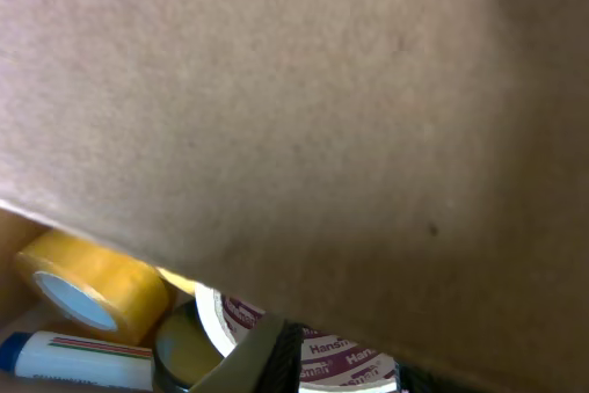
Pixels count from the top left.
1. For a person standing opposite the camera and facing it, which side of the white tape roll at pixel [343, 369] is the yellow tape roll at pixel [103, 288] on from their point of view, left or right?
Right.
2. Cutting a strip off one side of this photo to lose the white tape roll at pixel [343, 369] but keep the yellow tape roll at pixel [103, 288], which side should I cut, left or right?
Right.
